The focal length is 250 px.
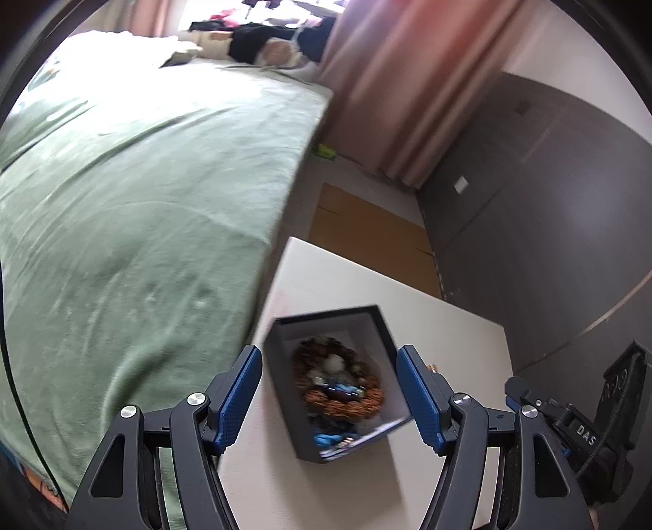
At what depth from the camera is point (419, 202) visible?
1562 millimetres

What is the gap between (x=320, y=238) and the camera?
101.0 centimetres

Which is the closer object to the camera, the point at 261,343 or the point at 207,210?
the point at 261,343

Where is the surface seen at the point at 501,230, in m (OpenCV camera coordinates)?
(0.712, -0.219, 0.838)

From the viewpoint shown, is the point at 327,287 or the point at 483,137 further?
the point at 483,137

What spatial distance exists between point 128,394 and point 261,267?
0.20 m

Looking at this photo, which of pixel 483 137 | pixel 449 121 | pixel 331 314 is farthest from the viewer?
pixel 449 121

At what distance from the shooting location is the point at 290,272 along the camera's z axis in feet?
0.95

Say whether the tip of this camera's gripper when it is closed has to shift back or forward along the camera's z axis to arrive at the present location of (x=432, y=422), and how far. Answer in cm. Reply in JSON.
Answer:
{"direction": "back", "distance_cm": 6.0}

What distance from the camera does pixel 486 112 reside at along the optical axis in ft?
3.24

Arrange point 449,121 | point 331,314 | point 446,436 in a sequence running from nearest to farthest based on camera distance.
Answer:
point 446,436 → point 331,314 → point 449,121

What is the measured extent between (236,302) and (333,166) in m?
1.40

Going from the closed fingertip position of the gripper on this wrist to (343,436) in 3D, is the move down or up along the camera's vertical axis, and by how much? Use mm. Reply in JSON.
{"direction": "down", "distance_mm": 83}

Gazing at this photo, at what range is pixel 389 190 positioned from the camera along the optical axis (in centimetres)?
152.7

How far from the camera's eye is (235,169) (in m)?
0.37

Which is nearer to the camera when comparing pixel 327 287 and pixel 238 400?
pixel 238 400

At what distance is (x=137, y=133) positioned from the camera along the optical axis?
32.7 centimetres

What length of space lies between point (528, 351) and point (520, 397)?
0.68 m

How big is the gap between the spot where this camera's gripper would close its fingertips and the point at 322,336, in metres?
0.10

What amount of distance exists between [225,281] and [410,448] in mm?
269

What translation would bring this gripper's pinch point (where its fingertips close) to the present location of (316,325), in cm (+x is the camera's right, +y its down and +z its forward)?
(-1.0, 0.3, 9.2)

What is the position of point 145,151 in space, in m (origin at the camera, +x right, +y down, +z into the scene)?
(-0.325, -0.235, 0.312)

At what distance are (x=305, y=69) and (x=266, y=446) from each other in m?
1.58

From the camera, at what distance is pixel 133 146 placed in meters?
0.31

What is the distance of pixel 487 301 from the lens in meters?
0.83

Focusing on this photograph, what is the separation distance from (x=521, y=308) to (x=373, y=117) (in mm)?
1252

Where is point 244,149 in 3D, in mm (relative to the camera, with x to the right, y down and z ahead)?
(-162, -261, 419)
